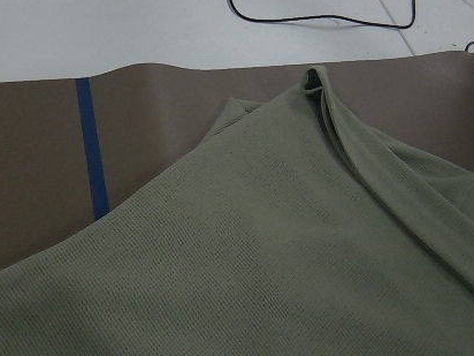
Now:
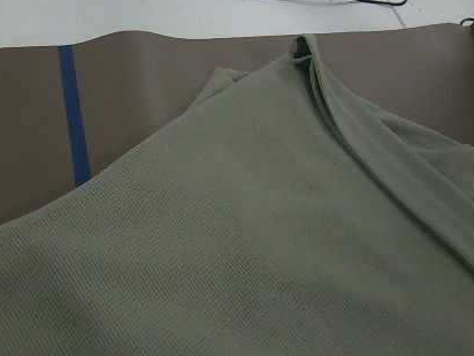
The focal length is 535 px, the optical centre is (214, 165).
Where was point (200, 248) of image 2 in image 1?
[216, 279]
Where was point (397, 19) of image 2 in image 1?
[404, 42]
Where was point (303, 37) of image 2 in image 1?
[314, 69]
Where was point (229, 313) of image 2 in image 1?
[245, 345]
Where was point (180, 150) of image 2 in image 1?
[195, 181]
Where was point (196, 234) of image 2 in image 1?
[212, 265]
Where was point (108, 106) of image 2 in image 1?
[125, 139]
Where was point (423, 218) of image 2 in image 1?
[434, 247]
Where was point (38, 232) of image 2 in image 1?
[60, 265]
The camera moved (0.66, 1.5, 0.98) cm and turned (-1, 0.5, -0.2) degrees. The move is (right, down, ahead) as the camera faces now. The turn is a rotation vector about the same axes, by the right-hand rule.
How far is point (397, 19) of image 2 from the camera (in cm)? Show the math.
Same point in image 1: (404, 42)
Lens distortion: small
Without the rotation = (404, 42) rotated by (1, -0.5, 0.2) degrees = (400, 33)
Disparity in y = 33 - 19 = 14 px
Pixels from centre = 33 - 165 = -132 px
Depth = (focal length * move down - pixels from centre * move ahead) / disparity = (535 * 1.5 - (-132) * 0.98) / 14 = (802.5 - (-129.36)) / 14 = 931.86 / 14 = 66.6 cm
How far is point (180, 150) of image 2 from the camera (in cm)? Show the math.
Same point in image 1: (195, 181)
Lens distortion: small
Without the rotation = (195, 181) rotated by (1, -0.5, 0.2) degrees = (190, 172)
Disparity in y = 172 - 150 = 22 px
Pixels from centre = 172 - 165 = 7 px
Depth = (focal length * move down - pixels from centre * move ahead) / disparity = (535 * 1.5 - 7 * 0.98) / 22 = (802.5 - 6.86) / 22 = 795.64 / 22 = 36.2 cm
